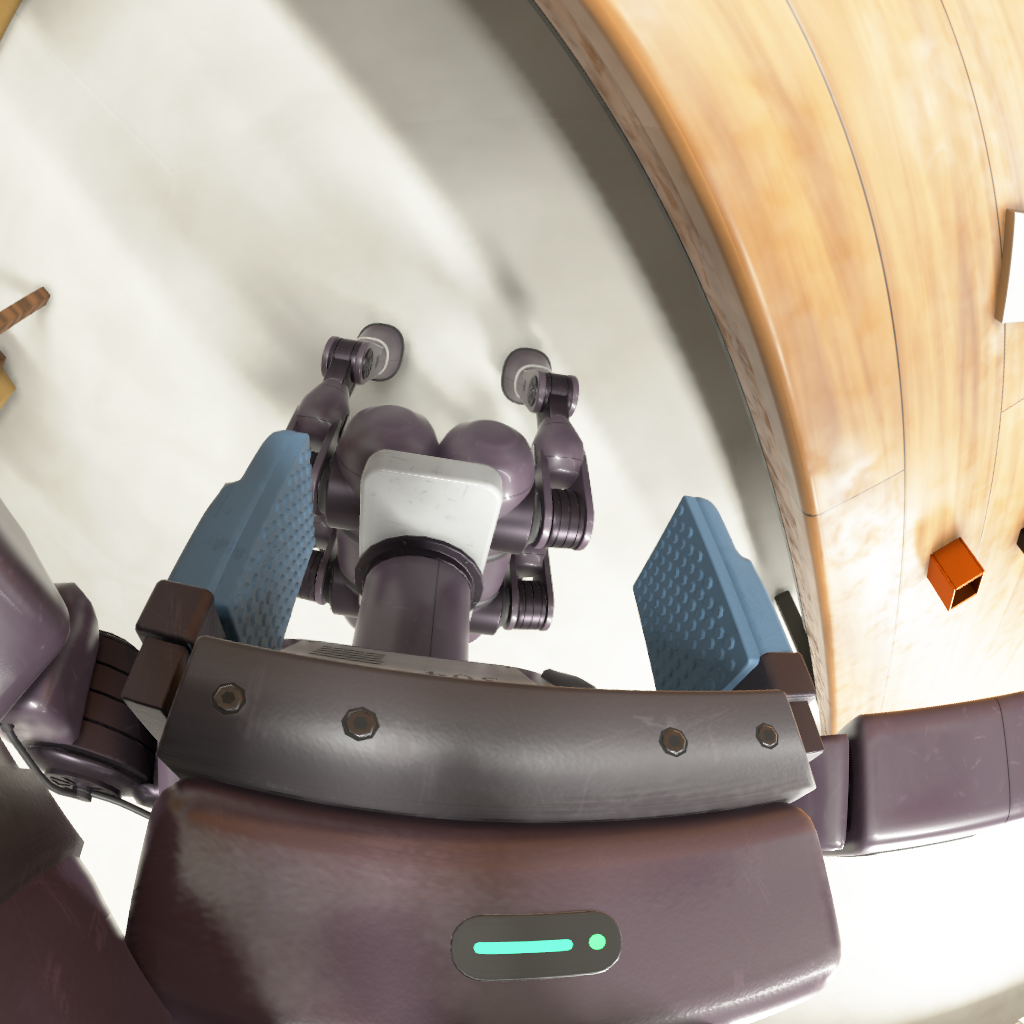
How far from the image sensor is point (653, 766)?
0.061m

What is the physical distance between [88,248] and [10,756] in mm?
1471

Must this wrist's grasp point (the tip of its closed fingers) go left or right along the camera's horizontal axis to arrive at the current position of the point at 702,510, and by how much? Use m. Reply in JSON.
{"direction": "right", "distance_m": 0.054}

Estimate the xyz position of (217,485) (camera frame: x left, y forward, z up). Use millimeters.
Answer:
(898, 1349, 81)

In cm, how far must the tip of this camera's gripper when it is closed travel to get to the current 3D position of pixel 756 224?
26.1

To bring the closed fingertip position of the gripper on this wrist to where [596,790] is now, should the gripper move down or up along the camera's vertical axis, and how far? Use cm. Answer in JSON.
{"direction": "down", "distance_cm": 3.4}

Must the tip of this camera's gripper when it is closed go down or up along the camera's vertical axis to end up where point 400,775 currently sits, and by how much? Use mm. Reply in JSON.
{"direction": "down", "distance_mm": 29}

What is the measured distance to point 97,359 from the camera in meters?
1.033

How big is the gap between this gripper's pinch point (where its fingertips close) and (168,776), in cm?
27.6

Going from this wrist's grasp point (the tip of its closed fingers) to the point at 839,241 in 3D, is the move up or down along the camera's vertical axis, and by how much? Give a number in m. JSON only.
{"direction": "up", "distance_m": 0.179}

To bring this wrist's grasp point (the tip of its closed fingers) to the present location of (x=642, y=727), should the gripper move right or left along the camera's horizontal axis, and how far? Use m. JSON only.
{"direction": "right", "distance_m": 0.024}

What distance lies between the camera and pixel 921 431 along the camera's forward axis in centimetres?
34.3

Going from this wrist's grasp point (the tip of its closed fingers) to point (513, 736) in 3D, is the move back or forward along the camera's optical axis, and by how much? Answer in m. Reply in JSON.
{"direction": "back", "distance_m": 0.070}

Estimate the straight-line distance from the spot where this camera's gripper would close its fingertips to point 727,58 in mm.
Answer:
286

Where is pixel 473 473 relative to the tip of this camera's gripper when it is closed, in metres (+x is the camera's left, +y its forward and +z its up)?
(0.044, 0.510, 0.051)

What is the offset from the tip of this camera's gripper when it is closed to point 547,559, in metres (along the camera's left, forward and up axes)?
(-0.074, 0.826, -0.089)

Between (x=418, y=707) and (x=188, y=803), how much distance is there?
0.106 ft

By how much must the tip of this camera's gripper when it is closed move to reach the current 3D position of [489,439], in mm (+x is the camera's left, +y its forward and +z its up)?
(26, 560, 103)

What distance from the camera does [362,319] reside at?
1057 mm

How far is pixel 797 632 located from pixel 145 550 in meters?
2.454
